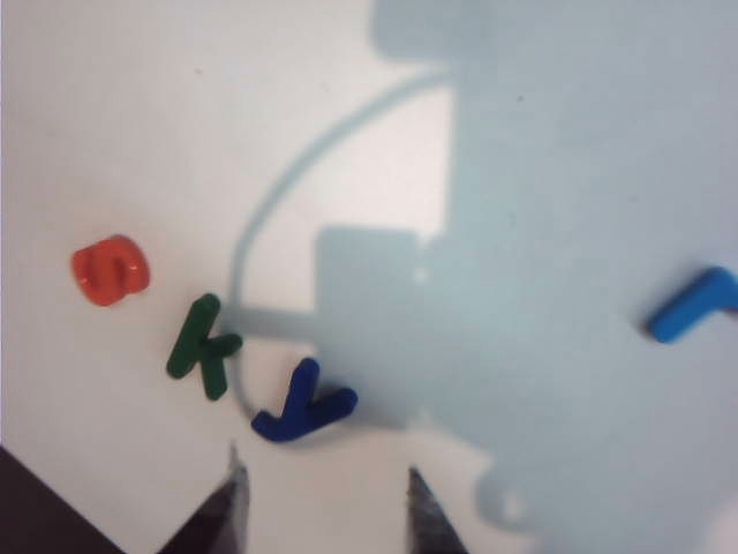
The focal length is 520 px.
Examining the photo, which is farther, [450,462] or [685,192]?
[450,462]

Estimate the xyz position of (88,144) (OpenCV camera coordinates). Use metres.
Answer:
(-0.085, -0.039, 0.156)

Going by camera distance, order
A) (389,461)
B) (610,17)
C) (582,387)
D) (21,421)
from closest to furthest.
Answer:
1. (610,17)
2. (582,387)
3. (389,461)
4. (21,421)

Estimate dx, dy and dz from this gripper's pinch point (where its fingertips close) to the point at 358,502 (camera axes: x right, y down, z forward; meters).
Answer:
(0.003, 0.040, 0.083)

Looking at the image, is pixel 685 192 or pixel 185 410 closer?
pixel 685 192

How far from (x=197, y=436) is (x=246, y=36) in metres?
0.131

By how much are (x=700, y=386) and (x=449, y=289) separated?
0.233ft

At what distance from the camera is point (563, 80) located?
122mm

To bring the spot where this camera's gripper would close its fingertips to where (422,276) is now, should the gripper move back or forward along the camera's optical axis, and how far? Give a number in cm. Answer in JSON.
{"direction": "forward", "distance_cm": 5.1}

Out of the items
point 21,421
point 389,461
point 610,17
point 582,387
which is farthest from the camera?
point 21,421

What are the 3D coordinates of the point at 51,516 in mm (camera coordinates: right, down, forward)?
(-134, 99, 216)

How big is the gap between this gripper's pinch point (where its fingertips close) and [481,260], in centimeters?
7.2

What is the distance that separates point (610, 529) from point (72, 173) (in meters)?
0.197

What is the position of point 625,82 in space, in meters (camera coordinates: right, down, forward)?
(0.057, -0.044, 0.120)

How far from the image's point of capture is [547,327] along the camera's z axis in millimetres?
144

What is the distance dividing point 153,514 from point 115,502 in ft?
0.054

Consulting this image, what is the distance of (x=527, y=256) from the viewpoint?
0.139 metres

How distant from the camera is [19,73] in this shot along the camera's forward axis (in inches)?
6.02

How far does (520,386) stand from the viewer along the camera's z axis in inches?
5.96

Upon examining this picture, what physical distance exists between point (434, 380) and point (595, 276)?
54 mm

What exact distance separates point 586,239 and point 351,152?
0.212ft

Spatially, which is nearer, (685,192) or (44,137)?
(685,192)

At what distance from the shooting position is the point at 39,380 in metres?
0.193

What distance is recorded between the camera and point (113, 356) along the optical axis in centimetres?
18.1

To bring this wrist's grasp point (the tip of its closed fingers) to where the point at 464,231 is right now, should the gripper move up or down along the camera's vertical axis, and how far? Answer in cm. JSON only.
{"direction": "up", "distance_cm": 4.9}

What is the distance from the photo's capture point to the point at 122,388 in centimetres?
18.5

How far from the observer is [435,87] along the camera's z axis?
129 millimetres
